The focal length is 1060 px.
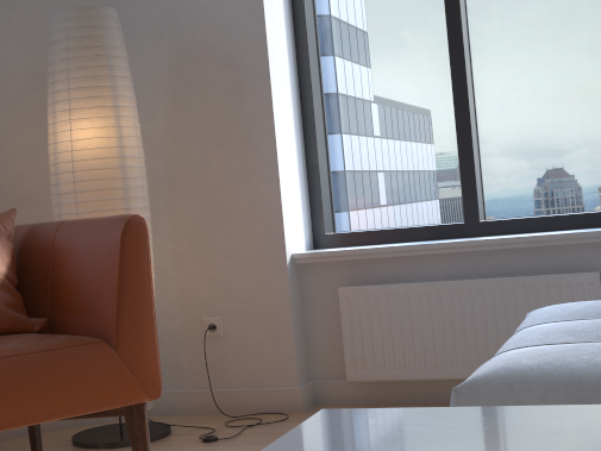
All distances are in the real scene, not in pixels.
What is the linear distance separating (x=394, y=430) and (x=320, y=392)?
8.85 ft

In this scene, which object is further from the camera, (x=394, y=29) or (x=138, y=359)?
(x=394, y=29)

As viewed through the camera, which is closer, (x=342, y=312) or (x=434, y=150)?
(x=342, y=312)

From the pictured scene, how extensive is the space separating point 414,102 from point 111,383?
1.95 metres

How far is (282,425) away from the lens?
380 centimetres

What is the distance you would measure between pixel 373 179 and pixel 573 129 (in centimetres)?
81

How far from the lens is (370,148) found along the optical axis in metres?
4.38

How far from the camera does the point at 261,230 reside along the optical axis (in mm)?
4044

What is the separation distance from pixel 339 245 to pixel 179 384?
2.81ft

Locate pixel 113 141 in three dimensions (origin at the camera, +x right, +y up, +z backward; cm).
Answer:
(-65, 30, -366)

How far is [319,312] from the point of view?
13.6 feet

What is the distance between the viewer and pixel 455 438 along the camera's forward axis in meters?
1.38

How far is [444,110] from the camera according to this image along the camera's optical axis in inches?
168

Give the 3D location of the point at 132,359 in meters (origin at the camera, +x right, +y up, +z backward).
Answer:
(-0.47, -0.38, -2.96)

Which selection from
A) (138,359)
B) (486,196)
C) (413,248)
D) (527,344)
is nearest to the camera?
(527,344)

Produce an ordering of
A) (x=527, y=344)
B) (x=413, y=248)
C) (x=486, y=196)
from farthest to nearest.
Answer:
(x=486, y=196) → (x=413, y=248) → (x=527, y=344)

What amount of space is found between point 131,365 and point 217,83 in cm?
148

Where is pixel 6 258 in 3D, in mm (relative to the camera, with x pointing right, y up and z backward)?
(-899, -102, -3181)

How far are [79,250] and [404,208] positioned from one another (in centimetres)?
164

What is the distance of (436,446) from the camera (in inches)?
53.0

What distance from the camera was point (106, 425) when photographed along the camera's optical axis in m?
3.96

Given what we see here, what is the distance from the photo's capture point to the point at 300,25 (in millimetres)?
4318

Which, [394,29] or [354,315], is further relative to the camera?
[394,29]
